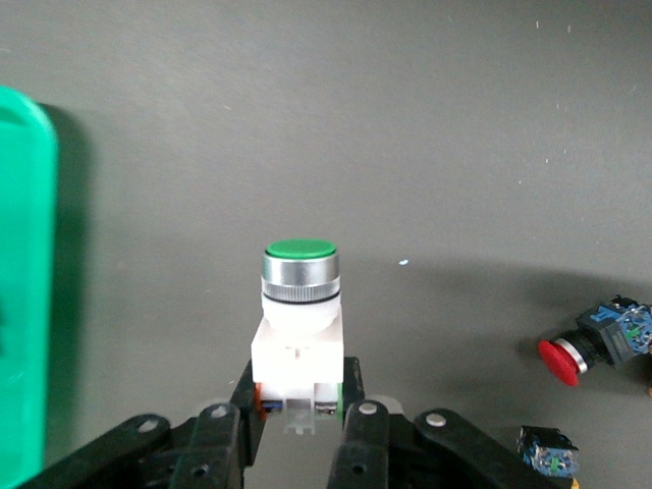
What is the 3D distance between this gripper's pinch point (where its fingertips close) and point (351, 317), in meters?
0.158

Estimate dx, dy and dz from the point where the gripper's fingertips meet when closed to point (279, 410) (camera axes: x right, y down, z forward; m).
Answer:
(-0.007, -0.006, -0.028)

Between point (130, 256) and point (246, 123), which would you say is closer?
point (246, 123)

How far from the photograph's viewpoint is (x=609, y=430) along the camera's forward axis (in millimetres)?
334

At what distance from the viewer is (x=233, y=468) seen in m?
0.094

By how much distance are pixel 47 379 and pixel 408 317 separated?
0.309m

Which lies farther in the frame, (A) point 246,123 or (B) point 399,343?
(B) point 399,343

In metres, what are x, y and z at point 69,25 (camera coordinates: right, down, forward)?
(-0.186, -0.160, 0.281)

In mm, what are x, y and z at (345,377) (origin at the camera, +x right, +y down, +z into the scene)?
(6, 46, 142)

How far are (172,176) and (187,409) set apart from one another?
197 millimetres

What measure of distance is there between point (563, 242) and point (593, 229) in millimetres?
24

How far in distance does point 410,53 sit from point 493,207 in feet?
0.423

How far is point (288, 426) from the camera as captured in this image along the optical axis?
13.9 cm

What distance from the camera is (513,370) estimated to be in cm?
32.6

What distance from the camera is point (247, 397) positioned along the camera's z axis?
0.129m

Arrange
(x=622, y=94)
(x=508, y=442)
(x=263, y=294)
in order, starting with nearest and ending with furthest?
(x=263, y=294)
(x=622, y=94)
(x=508, y=442)

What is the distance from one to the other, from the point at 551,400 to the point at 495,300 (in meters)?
0.104

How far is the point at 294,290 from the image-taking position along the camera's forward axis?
12.8 centimetres

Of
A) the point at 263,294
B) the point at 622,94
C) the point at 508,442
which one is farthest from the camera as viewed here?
the point at 508,442

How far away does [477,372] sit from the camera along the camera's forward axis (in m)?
0.326

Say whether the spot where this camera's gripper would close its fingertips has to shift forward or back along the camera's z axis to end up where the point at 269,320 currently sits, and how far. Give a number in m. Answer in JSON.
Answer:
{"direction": "back", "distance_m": 0.026}

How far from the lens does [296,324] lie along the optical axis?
0.131 m

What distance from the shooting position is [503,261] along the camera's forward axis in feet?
1.011

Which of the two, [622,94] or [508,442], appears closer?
[622,94]

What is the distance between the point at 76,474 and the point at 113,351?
0.884 feet

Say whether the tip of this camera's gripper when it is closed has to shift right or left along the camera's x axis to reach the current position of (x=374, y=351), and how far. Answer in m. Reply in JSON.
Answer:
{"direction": "right", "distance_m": 0.048}

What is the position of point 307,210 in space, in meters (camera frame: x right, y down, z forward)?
(-0.017, -0.030, 0.304)
